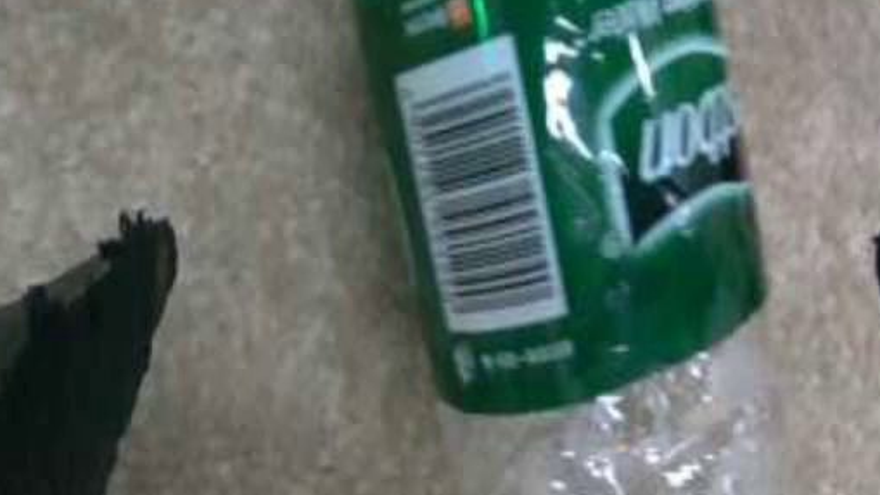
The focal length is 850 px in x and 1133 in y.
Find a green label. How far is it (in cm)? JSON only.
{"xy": [547, 59], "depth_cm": 11.9}
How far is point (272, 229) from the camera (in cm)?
15.5
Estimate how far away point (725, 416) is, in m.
0.128
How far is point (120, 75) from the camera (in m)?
0.144
